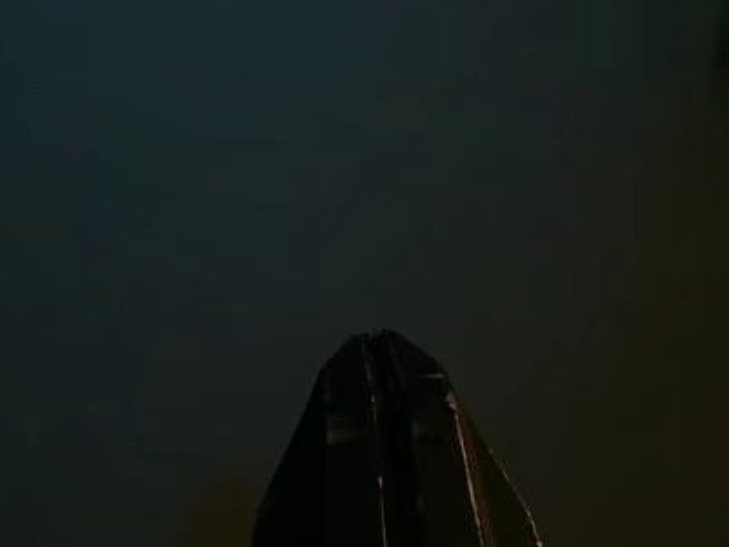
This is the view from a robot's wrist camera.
* **the spot at pixel (459, 491) observed depth:** 75 mm.
* **dist the spot at pixel (489, 482) to the spot at pixel (384, 375):** 22 mm.
* **distance camera to the spot at pixel (453, 444):** 80 mm.
* **the spot at pixel (357, 398) observed depth:** 89 mm.
* **distance from camera to the spot at pixel (349, 535):** 74 mm.
* **the spot at pixel (384, 375) depth:** 94 mm.
